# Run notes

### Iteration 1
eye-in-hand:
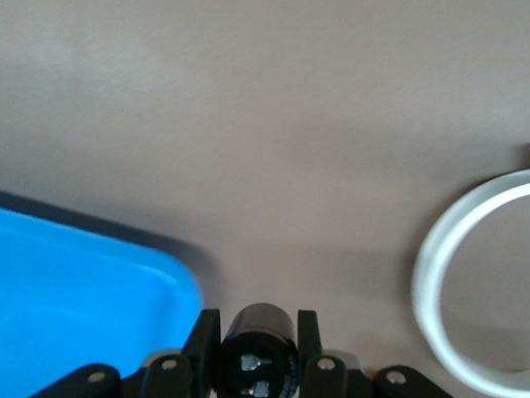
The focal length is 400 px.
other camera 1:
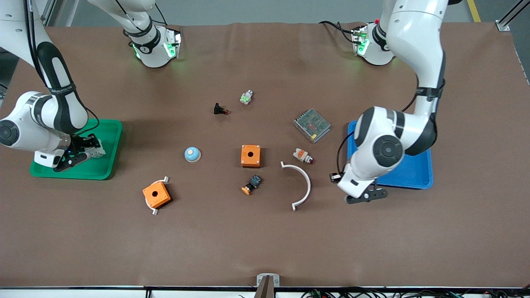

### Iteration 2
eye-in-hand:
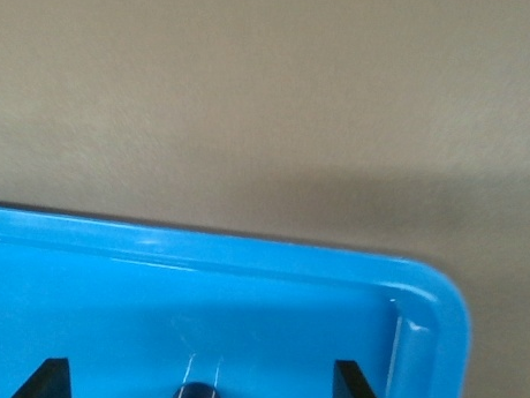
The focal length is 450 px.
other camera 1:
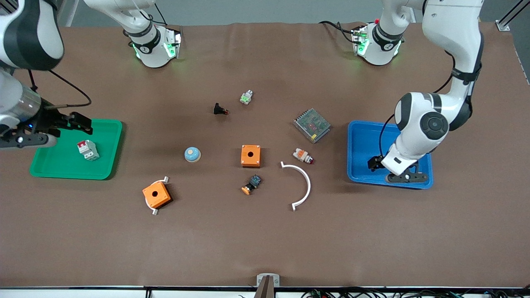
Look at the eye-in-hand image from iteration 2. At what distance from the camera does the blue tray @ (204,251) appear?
8.2 in

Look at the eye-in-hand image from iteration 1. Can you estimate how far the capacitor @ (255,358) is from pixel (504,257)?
8.9 in

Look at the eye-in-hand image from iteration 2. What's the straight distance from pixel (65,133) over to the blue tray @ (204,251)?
4.0 in

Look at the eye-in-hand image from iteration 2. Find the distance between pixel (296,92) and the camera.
9.4 in

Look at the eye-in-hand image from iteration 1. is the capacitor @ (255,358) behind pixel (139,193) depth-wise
No

